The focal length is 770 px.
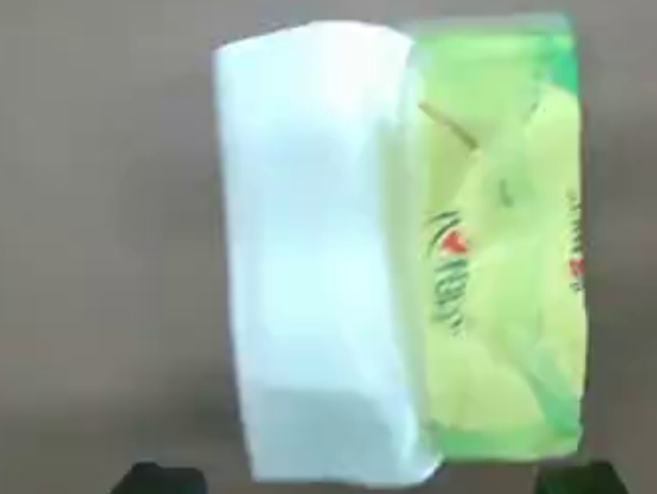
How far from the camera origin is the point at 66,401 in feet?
0.987

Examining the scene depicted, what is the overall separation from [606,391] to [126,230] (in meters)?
0.184

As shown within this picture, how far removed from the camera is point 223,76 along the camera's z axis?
0.711 feet

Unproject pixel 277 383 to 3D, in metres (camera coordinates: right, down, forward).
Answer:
(-0.014, 0.040, 0.228)

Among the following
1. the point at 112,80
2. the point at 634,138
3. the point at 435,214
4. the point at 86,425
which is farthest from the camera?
the point at 86,425

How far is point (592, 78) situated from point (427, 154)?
9.6 cm

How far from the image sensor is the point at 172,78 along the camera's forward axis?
0.276 metres

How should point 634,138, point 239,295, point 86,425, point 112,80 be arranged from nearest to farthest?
1. point 239,295
2. point 634,138
3. point 112,80
4. point 86,425

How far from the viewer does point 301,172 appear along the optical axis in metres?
0.208

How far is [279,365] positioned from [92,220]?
103mm

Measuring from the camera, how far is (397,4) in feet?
0.858

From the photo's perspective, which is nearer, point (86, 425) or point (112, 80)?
point (112, 80)

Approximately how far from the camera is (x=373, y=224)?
0.200 meters

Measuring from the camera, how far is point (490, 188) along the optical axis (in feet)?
0.667

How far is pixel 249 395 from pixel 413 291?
67mm

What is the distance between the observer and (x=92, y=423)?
0.987 feet

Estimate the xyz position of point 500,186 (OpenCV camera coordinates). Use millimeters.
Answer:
(47, -17, 205)

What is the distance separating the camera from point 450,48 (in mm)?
203

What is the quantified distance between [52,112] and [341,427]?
0.154 meters

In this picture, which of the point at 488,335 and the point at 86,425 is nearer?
the point at 488,335

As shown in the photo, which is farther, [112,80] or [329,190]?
[112,80]

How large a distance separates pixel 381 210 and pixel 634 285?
0.119 m

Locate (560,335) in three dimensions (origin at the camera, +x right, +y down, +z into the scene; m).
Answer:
(0.070, 0.027, 0.225)
